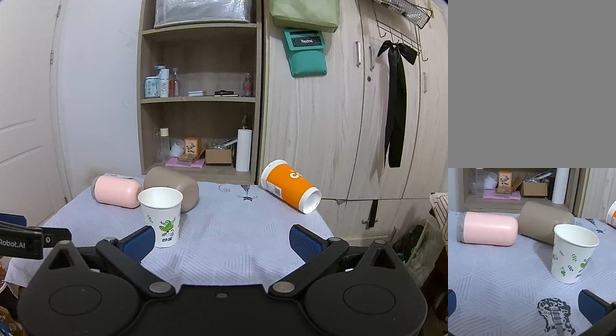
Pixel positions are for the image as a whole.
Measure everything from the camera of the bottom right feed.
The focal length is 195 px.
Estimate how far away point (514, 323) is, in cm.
23.7
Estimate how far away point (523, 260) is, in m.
0.35
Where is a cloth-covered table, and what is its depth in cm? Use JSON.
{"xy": [487, 273], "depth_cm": 31.5}
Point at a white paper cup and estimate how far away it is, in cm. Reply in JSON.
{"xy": [572, 253], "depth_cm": 27.4}
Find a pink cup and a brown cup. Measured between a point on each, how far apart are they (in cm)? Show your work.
Pink cup: at (488, 228), depth ≈ 36.1 cm
Brown cup: at (544, 222), depth ≈ 38.3 cm
Offset across the image ≈ 10.9 cm
Depth offset = 38.3 - 36.1 = 2.2 cm
Total distance = √(offset across the image² + depth offset²) = √(10.9² + 2.2²) = 11.1 cm
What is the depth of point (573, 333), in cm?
22.6
